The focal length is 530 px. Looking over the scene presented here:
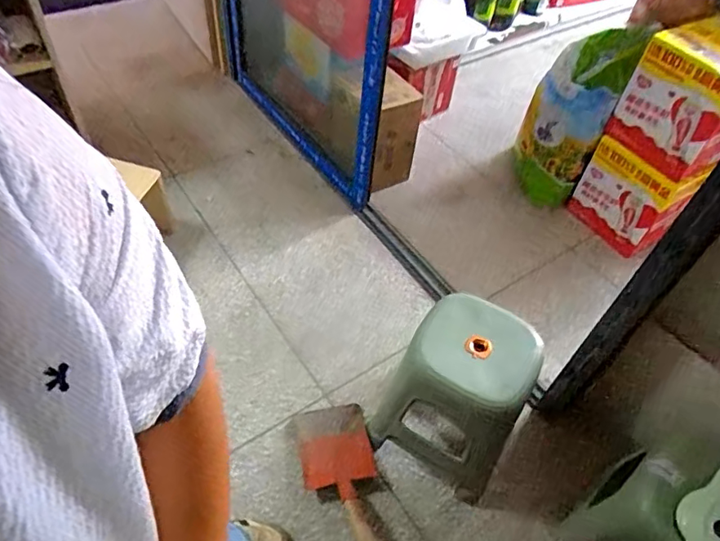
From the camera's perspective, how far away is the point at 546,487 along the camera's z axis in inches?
48.10

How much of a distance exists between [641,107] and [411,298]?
898 mm

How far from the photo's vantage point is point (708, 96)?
4.568ft

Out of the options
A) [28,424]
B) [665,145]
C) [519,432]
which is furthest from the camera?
[665,145]

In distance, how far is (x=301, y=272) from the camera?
163.5cm

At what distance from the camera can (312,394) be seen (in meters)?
1.37

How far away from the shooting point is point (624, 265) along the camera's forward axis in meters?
1.80

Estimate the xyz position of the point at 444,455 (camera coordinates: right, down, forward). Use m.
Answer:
(0.196, 0.428, 1.235)

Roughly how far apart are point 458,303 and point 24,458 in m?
1.01

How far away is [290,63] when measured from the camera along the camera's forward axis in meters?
2.09

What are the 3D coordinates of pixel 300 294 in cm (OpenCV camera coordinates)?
(-17.8, 7.1, 158.1)

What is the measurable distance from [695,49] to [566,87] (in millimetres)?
465

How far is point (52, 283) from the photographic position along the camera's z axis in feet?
0.57

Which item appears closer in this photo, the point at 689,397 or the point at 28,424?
the point at 28,424

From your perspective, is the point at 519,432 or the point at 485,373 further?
the point at 519,432

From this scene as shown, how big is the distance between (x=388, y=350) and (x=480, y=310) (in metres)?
0.40

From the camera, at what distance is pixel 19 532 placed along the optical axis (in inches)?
7.04

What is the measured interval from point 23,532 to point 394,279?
1481 millimetres

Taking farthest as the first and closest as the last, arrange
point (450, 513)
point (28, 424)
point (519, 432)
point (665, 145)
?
1. point (665, 145)
2. point (519, 432)
3. point (450, 513)
4. point (28, 424)

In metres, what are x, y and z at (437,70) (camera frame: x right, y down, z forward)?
(0.320, -0.828, 2.211)

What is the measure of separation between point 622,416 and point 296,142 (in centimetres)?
153.0

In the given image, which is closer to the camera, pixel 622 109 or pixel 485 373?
pixel 485 373

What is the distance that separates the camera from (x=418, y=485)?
1225mm
